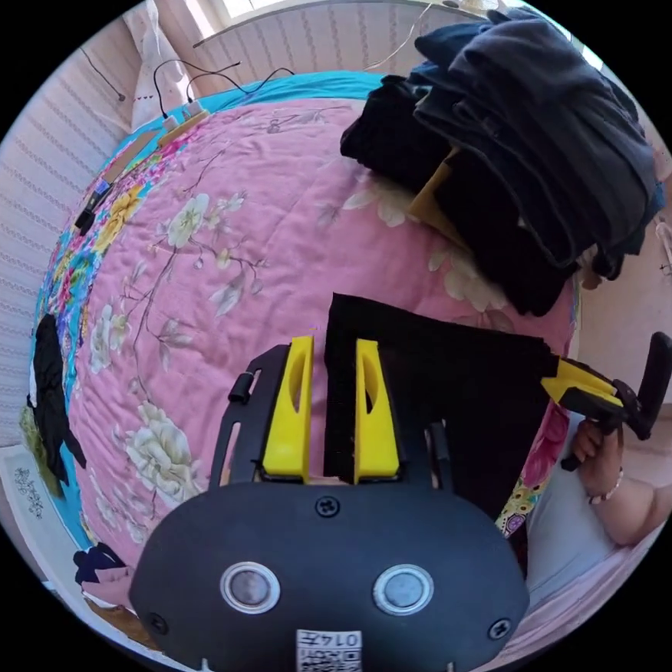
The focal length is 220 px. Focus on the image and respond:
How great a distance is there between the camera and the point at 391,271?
0.752ft

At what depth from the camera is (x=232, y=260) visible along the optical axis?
26.2cm

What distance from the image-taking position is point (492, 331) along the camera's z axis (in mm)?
211

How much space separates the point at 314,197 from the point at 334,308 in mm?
170

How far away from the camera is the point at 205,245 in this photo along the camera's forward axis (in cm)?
27.1

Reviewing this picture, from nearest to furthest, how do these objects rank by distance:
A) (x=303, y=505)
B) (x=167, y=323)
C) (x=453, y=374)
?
(x=303, y=505)
(x=453, y=374)
(x=167, y=323)

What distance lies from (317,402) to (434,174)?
0.870ft

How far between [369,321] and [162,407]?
1.011 feet

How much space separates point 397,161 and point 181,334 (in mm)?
355

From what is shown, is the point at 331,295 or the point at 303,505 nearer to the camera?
the point at 303,505

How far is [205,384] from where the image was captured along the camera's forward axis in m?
0.238

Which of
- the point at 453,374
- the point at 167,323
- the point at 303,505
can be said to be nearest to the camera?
the point at 303,505

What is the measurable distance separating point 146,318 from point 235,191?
0.247 meters

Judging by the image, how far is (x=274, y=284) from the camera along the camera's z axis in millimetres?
247

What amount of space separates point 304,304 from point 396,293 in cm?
10.2

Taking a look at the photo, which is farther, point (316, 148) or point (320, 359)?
point (316, 148)

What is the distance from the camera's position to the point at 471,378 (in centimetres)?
21.1

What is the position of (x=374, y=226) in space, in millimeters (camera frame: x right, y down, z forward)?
(47, -133, 242)

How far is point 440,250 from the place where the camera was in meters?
0.230

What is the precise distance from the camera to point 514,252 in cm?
16.8

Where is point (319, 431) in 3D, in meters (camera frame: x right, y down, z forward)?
(-0.017, 0.099, 0.212)

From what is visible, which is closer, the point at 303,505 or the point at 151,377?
the point at 303,505

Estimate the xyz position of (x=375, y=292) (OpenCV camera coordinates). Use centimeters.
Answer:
(4.2, -4.6, 22.7)
